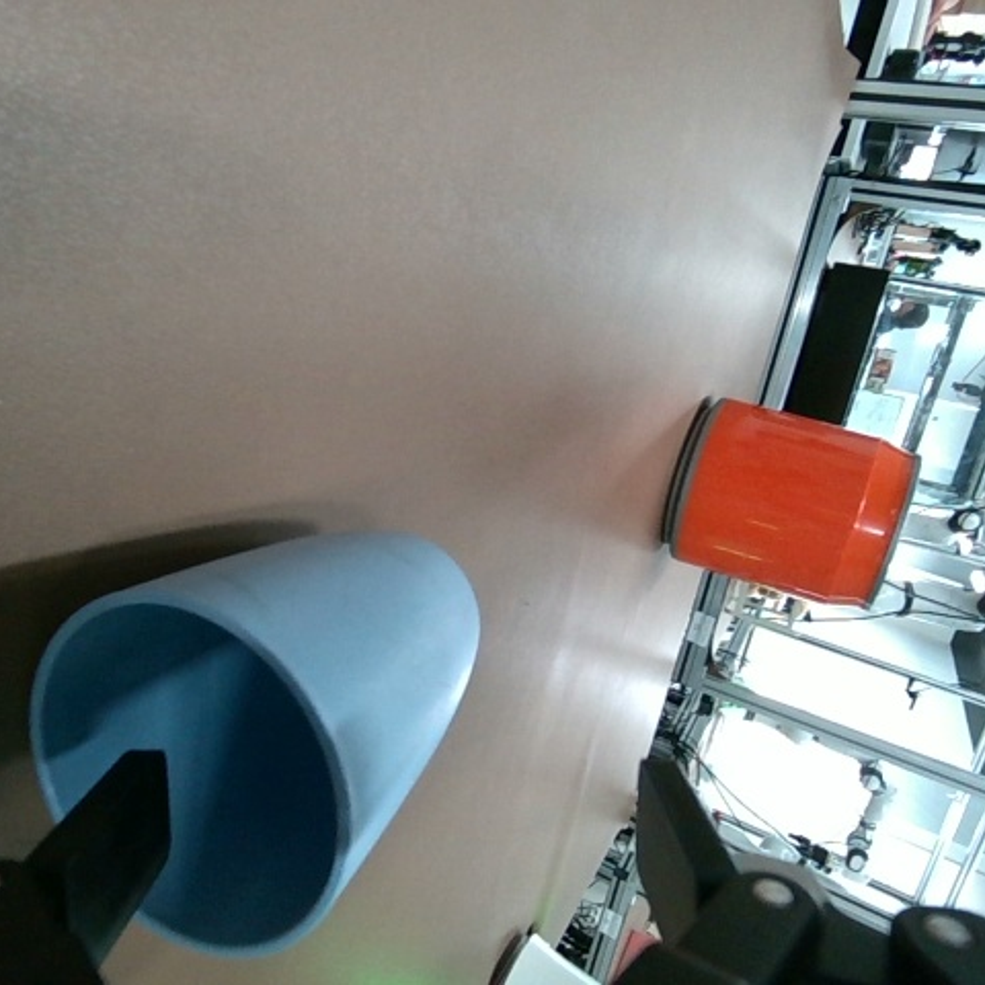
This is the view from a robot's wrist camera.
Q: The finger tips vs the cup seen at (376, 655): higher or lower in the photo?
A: lower
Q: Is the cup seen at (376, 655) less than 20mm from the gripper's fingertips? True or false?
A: false
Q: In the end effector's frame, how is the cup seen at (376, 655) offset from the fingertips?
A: 6mm to the left, then 29mm up, then 8mm forward
